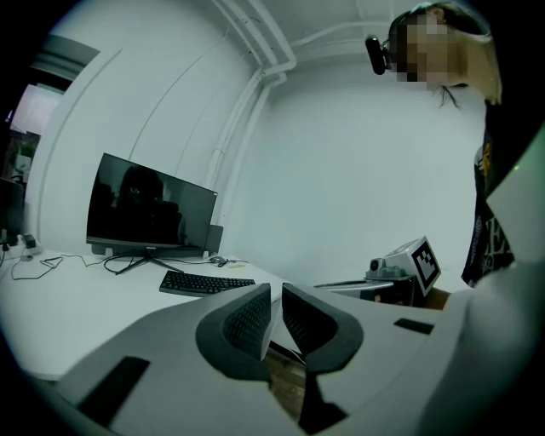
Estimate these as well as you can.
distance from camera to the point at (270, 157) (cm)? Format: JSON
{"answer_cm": 115.9}
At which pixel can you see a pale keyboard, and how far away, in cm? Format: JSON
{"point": null, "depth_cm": null}
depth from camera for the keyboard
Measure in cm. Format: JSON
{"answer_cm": 50.9}
